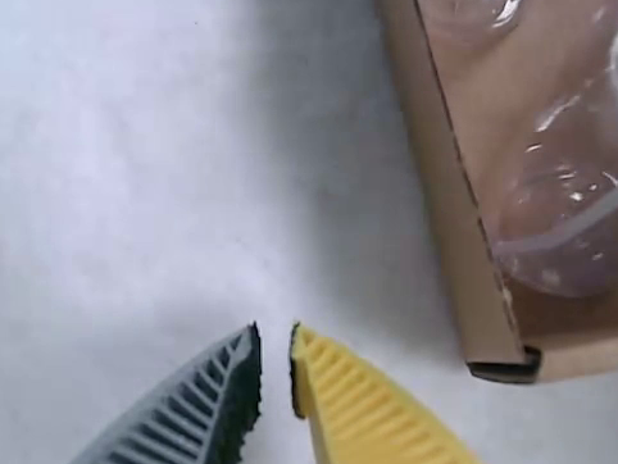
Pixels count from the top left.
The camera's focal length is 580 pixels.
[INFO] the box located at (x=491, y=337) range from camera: 5 inches
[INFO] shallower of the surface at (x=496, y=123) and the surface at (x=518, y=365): The surface at (x=518, y=365)
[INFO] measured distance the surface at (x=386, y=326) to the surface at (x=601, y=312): 2 inches
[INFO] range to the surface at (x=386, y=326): 6 inches
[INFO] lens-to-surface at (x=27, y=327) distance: 6 inches
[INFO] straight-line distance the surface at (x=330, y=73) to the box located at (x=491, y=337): 4 inches
